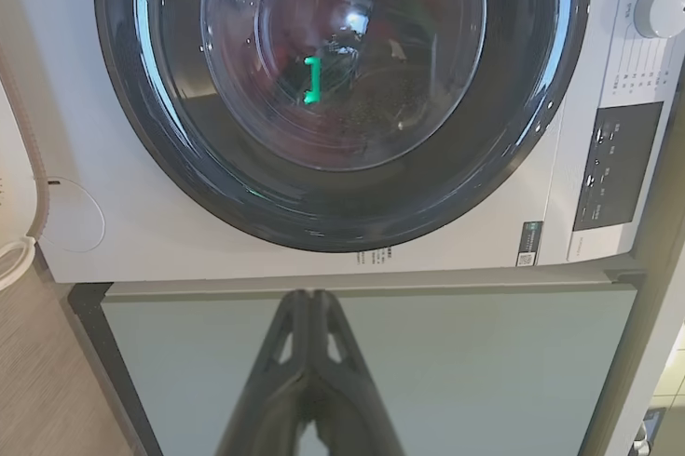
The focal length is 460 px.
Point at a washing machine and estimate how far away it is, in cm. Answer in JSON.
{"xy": [360, 98], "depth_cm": 52.9}
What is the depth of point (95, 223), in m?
0.62
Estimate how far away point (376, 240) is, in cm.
56.2
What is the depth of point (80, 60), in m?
0.52
